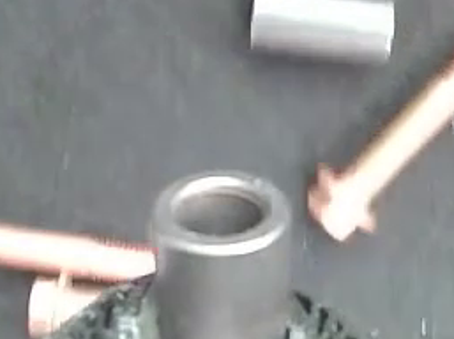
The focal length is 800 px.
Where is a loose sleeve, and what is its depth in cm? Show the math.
Location: (324, 20)
Edge pixels: (250, 11), (392, 30)
Size in the image = sqrt((392 - 250)^2 + (30 - 11)^2) = 143 px
True size ≈ 3.6 cm
Depth = focal length * true size / size in the image = 800 * 3.6 / 143 = 20.1 cm
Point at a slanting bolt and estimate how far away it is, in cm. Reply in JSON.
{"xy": [430, 112], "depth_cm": 20.8}
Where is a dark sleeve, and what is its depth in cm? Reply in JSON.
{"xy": [223, 279], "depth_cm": 10.5}
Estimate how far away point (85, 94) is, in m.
0.221
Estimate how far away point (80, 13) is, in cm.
21.3
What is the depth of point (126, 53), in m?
0.217
